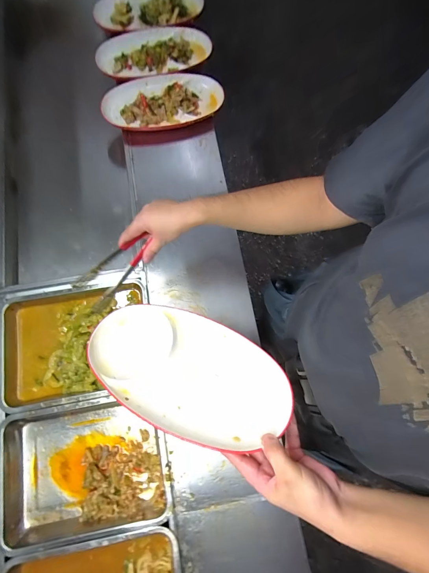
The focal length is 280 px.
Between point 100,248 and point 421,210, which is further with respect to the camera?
point 100,248

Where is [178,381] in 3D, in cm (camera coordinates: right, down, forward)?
(-5.7, 14.9, 44.1)

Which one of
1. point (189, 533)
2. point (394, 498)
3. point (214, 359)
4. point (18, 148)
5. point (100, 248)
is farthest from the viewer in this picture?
point (18, 148)

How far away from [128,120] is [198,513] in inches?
37.89

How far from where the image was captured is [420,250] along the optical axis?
9.29 inches

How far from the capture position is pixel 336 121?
5.398ft

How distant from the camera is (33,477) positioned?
616mm

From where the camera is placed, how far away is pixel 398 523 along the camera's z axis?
296mm

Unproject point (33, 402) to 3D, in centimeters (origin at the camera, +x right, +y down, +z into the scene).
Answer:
(-39.7, 25.5, 61.4)

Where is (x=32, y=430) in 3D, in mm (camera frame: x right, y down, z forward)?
(-411, 325, 633)

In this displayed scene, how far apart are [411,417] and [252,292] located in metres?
1.228

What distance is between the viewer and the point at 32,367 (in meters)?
0.654

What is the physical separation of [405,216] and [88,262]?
715mm

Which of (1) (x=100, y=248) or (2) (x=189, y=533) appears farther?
(1) (x=100, y=248)

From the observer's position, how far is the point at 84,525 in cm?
57.9

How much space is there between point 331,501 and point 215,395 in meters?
0.187

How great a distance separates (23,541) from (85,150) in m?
1.105

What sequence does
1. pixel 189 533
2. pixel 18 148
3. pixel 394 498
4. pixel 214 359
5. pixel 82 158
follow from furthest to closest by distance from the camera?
1. pixel 82 158
2. pixel 18 148
3. pixel 189 533
4. pixel 214 359
5. pixel 394 498

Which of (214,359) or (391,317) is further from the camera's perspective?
(214,359)

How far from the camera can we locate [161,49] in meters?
0.801

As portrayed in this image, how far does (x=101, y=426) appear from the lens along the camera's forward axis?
0.643 meters

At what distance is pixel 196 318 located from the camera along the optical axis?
48.3 centimetres

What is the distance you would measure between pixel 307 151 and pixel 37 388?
170.0 cm
